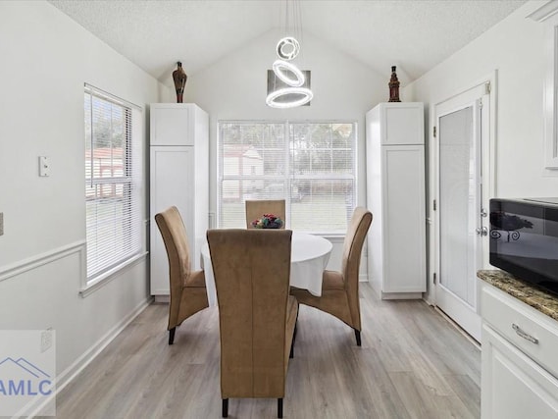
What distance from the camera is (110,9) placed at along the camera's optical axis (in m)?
2.75

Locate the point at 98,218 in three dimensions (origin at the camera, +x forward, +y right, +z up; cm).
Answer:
(303, -144, -7)

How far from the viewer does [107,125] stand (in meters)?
3.19

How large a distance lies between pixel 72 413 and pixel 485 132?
10.7ft

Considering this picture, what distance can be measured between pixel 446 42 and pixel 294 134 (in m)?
1.92

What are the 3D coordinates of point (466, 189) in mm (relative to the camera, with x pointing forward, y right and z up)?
(3142, 1558, 163)

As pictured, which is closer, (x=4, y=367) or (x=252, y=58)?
(x=4, y=367)

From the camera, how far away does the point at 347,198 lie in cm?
466

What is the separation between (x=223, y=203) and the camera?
4.64 m

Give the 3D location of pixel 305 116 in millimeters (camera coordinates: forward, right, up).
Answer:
(4569, 320, 1125)

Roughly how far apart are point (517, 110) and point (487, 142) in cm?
37

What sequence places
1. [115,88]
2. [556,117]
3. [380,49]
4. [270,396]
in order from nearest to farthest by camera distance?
[556,117] < [270,396] < [115,88] < [380,49]

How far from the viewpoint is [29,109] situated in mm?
2097

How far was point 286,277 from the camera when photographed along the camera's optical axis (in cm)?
196

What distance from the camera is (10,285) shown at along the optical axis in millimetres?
1926

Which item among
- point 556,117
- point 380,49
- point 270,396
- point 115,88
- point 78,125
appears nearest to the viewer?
point 556,117

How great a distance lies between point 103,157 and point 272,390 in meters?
2.24

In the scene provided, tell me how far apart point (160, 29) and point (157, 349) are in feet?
8.86

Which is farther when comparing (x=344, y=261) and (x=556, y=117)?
(x=344, y=261)

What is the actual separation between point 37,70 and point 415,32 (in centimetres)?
296

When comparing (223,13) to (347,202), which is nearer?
(223,13)

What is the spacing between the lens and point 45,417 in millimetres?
2089

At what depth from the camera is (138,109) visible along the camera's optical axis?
3781mm
